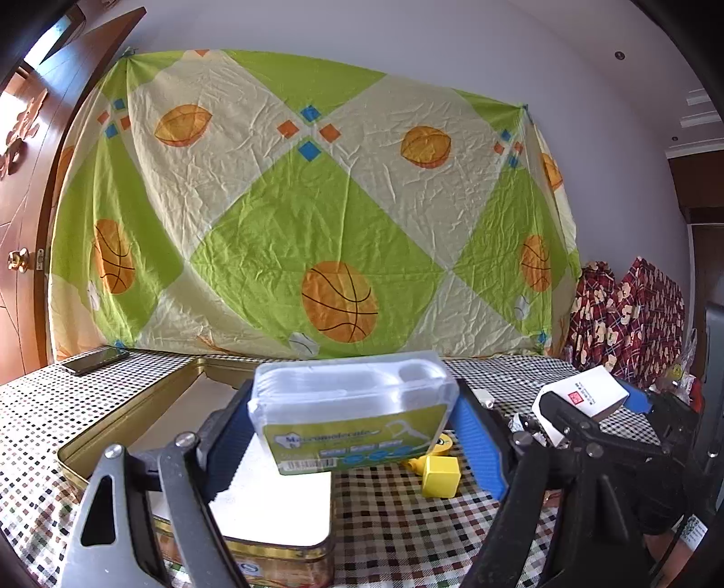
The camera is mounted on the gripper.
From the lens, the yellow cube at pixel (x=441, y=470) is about 18.6 cm away.
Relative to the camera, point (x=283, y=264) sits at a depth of 50.9 cm.
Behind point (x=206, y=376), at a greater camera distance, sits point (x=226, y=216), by 11.8 cm.
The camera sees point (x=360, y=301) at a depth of 54.8 cm.
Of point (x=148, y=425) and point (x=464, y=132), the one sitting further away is point (x=464, y=132).
